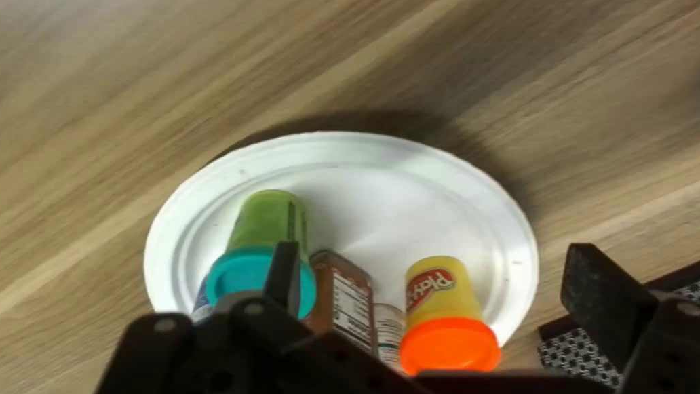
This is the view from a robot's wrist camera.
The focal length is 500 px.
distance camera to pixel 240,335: 10.8 centimetres
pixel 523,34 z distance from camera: 21.0 centimetres
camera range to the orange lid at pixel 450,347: 25.7 centimetres
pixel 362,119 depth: 23.5 centimetres
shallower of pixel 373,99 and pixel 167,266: Pixel 373,99
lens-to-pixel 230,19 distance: 20.5 centimetres
